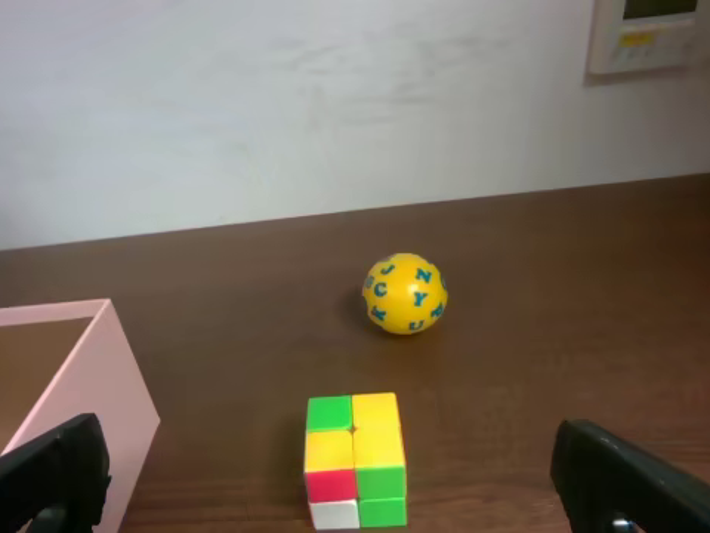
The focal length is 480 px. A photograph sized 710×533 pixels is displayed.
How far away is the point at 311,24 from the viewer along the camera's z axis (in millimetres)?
517

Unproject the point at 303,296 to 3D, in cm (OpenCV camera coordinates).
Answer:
(-4.9, 2.9, 46.0)

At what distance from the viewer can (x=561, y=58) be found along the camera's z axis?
56.0 centimetres

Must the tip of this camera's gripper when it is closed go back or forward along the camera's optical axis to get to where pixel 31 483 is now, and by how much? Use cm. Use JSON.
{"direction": "back", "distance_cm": 2.5}

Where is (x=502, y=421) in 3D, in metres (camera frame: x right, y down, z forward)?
(0.094, 0.099, 0.312)

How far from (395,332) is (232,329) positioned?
0.147 metres

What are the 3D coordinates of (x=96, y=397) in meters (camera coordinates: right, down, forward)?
(-0.139, 0.070, 0.251)

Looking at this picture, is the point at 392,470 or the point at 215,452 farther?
the point at 215,452

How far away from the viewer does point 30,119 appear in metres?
0.538

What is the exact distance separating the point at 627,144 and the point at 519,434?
478mm

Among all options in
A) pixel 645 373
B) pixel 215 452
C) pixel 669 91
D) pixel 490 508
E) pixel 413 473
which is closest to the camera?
pixel 490 508

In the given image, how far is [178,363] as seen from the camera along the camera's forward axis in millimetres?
385

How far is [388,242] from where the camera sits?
0.547m

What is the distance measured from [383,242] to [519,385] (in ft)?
0.823

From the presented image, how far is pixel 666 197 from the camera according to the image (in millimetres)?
595

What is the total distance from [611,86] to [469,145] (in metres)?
0.178

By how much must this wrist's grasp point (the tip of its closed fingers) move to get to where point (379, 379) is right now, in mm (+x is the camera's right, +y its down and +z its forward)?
(22, 49, 259)

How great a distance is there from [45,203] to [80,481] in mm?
624

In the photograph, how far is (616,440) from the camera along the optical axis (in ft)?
0.266

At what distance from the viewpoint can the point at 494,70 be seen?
0.559 m

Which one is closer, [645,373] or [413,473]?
[413,473]

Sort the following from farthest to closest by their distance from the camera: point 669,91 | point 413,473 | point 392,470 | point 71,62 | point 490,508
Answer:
point 669,91 > point 71,62 > point 413,473 > point 490,508 > point 392,470

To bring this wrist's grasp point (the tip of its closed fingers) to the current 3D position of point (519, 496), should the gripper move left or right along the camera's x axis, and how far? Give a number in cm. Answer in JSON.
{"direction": "right", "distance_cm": 9.4}

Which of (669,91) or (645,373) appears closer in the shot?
(645,373)

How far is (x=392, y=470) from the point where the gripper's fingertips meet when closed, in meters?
0.150

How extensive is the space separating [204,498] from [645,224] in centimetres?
51.6

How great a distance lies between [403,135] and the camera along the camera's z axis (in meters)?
0.588
